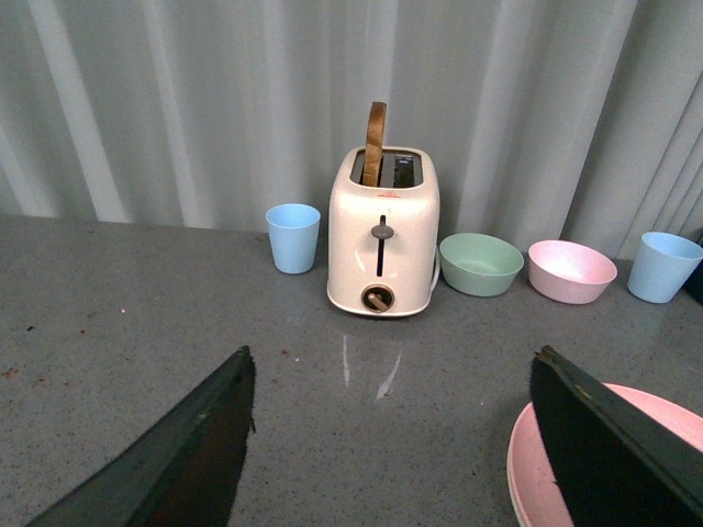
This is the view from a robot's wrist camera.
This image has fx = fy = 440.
pixel of the pink plate - 538,473
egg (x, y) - Not in this picture.
